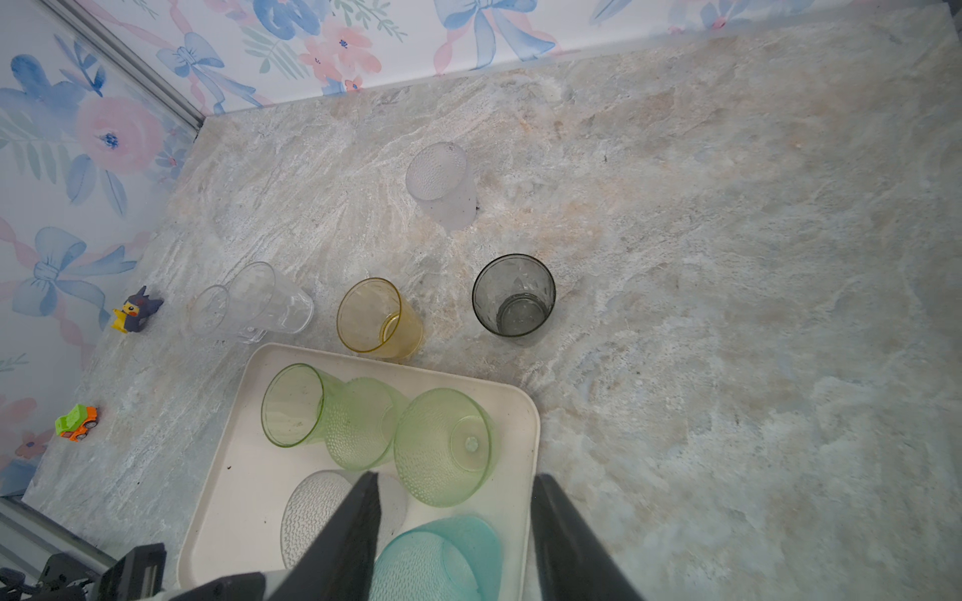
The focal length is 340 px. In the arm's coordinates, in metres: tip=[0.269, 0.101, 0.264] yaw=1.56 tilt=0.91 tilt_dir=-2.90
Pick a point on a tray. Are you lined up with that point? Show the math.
Tray: pixel (232, 543)
Spot straight below the gripper: (533, 465)
Error right in the image: about -0.341 m
Error up in the image: about -0.078 m
Image right, in the arm's axes = (cos(yaw), sin(yaw)) = (cos(1.56), sin(1.56)) = (0.011, 1.000)
Image up, in the arm's axes = (-sin(yaw), cos(yaw)) = (-1.000, 0.011)
Move = error right * image right + error up * image up = -0.341 * (0.011, 1.000) + (-0.078) * (-1.000, 0.011) = (0.074, -0.342) m
New position = tip + move = (0.269, 0.101) + (0.074, -0.342) = (0.343, -0.241) m
Distance to move = sqrt(0.074^2 + (-0.342)^2) = 0.350 m
Lined up (within 0.02 m)? 0.350 >= 0.02, so no
